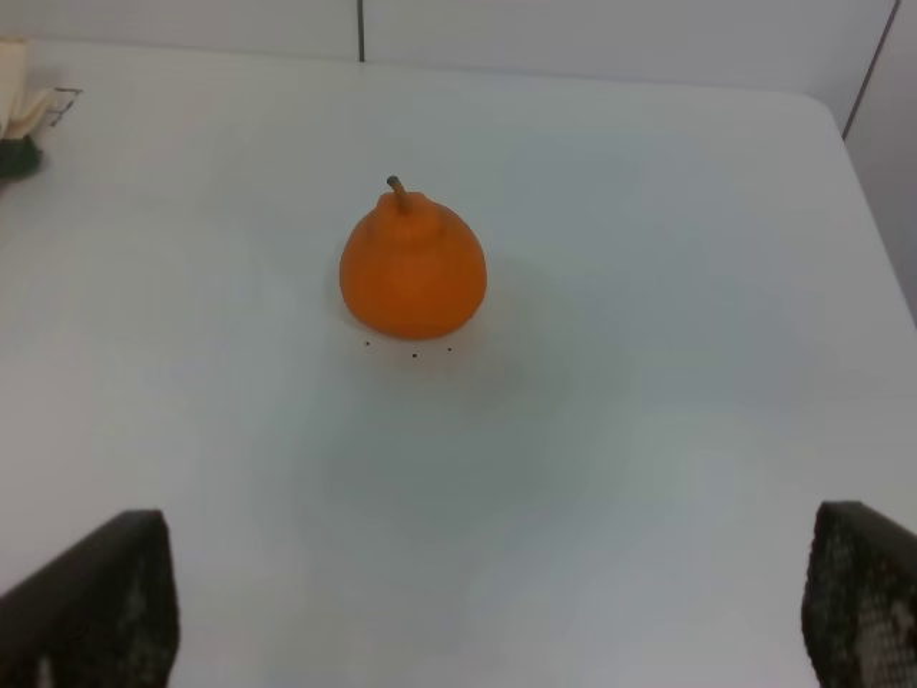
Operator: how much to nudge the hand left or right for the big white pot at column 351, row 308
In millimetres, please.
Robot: no big white pot in view
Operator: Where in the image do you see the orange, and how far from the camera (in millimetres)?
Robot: column 413, row 267, 458 mm
